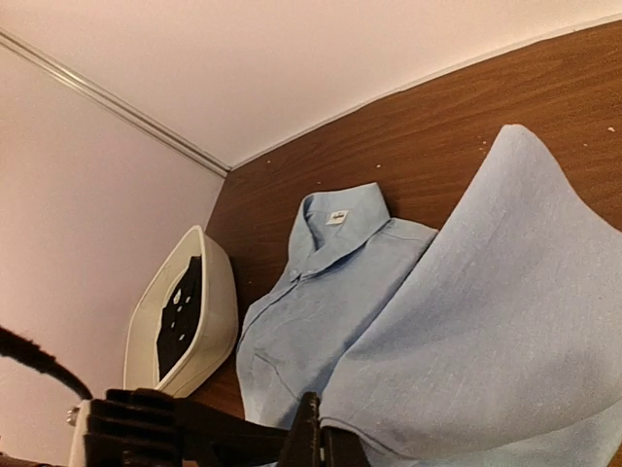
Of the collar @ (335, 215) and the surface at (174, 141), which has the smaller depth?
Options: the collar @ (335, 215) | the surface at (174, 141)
the collar @ (335, 215)
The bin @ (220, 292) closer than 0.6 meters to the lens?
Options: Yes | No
Yes
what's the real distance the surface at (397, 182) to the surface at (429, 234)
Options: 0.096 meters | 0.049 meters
0.096 meters
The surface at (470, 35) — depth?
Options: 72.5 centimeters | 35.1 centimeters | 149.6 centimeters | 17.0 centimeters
35.1 centimeters
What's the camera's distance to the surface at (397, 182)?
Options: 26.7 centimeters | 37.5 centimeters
37.5 centimeters
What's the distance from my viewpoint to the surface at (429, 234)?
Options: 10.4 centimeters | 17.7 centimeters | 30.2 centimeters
30.2 centimeters
